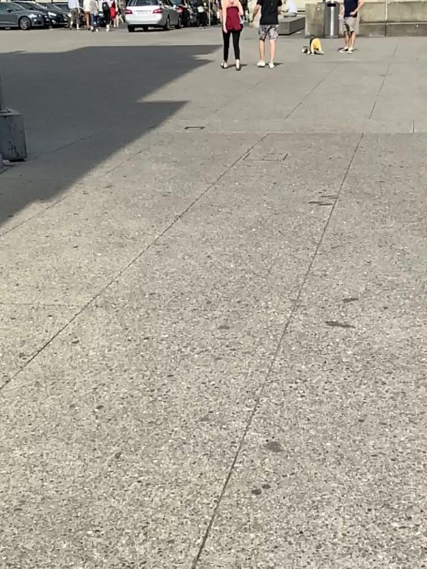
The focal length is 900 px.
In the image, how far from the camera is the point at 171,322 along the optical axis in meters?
4.65

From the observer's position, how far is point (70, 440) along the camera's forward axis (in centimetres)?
346

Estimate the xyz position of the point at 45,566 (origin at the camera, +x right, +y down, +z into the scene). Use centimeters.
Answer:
(-50, 84, 264)

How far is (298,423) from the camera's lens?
3513 millimetres

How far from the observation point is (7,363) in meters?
4.23

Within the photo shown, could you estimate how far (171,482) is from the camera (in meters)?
3.11

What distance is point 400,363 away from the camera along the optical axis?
4038 mm

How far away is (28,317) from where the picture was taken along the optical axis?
481 centimetres

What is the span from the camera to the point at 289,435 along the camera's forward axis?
341cm

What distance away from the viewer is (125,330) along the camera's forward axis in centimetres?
458
